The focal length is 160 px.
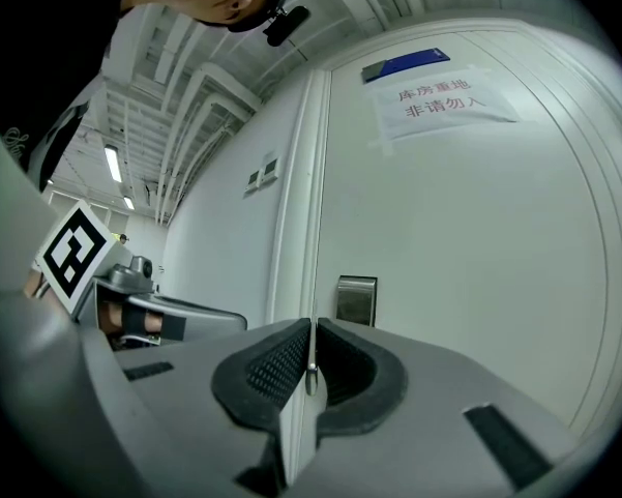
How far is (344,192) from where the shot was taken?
0.318 m

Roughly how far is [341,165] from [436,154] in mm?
204

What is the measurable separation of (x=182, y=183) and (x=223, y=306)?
7.936 feet

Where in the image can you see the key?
(311, 376)

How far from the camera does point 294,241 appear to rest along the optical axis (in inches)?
14.02

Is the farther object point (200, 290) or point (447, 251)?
point (200, 290)

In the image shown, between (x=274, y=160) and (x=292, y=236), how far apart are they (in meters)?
0.326

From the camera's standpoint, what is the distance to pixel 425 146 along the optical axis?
217mm

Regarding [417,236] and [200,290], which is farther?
[200,290]

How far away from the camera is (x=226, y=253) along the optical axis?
623 millimetres

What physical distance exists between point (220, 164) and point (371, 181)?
1.287 meters

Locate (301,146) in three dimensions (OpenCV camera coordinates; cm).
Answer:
(-2.9, -30.0, 40.7)

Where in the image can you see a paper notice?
(441, 96)

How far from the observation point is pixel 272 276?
36.0cm

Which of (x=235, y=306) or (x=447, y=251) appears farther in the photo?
(x=235, y=306)

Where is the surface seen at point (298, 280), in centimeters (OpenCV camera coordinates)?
(-2.7, 6.8, 33.7)

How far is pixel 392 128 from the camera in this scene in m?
0.263

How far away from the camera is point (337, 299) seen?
276 millimetres

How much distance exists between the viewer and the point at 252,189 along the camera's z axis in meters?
0.575
